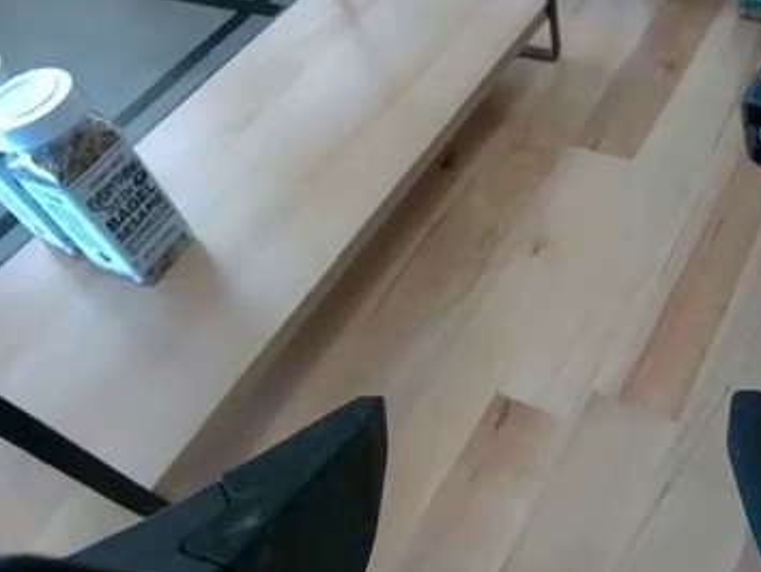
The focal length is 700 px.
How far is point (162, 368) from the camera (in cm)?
34.1
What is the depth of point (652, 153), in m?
0.437
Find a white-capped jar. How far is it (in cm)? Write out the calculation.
Location: (78, 168)
Endpoints: (47, 210), (123, 140)
Span in pixels = √((123 − 47)² + (210 − 140)²) = 103 px
True span ≈ 5.1 cm
Depth = focal length × true span / span in pixels = 700 × 5.1 / 103 = 34.7 cm
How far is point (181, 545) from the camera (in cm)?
6.1
